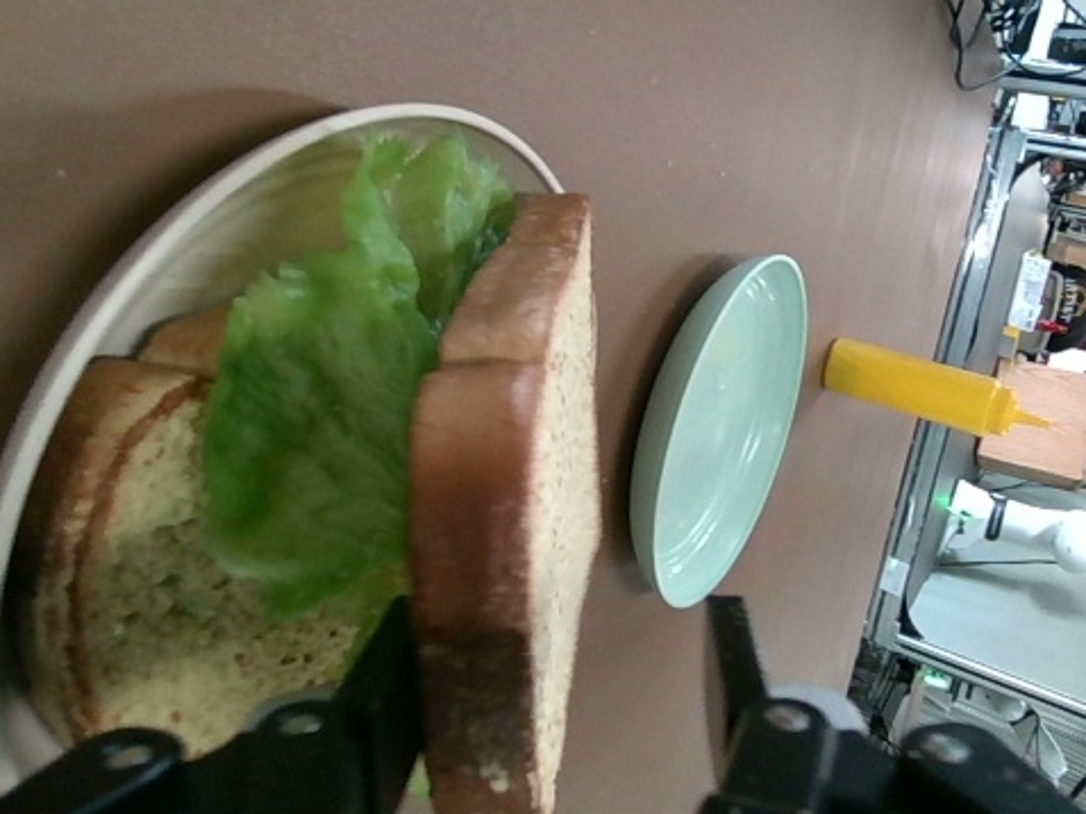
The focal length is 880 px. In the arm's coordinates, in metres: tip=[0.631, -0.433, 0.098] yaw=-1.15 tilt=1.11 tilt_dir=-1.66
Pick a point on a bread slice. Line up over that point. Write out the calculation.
Bread slice: at (505, 428)
Where the gripper would land: (362, 541)
Gap right in the picture ≈ -0.015 m (measured in the arm's xy plane; from this camera angle, the point appears right of the landing spot)
Gap up in the picture ≈ 0.062 m
Picture right, in the arm's axes = (cos(yaw), sin(yaw)) = (cos(-1.15), sin(-1.15)) = (0.408, -0.913)
Picture up, in the arm's axes = (-sin(yaw), cos(yaw)) = (0.913, 0.408)
Move = gap right × picture right + gap up × picture up = -0.015 × (0.408, -0.913) + 0.062 × (0.913, 0.408) = (0.050, 0.039) m
Goal = tip + move = (0.631, -0.433) + (0.050, 0.039) = (0.681, -0.394) m
Distance to move = √(0.050² + 0.039²) = 0.063 m
Already lined up (within 0.02 m)? 0.063 ≥ 0.02, so no
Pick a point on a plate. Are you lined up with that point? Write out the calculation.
Plate: at (725, 389)
Where the gripper would land: (362, 541)
Gap right in the picture ≈ 0.302 m
Gap up in the picture ≈ -0.169 m (measured in the arm's xy plane; from this camera angle, the point appears above the landing spot)
Picture right, in the arm's axes = (cos(yaw), sin(yaw)) = (cos(-1.15), sin(-1.15)) = (0.408, -0.913)
Picture up, in the arm's axes = (-sin(yaw), cos(yaw)) = (0.913, 0.408)
Move = gap right × picture right + gap up × picture up = 0.302 × (0.408, -0.913) + (-0.169) × (0.913, 0.408) = (-0.031, -0.345) m
Goal = tip + move = (0.631, -0.433) + (-0.031, -0.345) = (0.600, -0.778) m
Distance to move = √((-0.031)² + (-0.345)²) = 0.346 m
Lined up (within 0.02 m)? 0.346 ≥ 0.02, so no
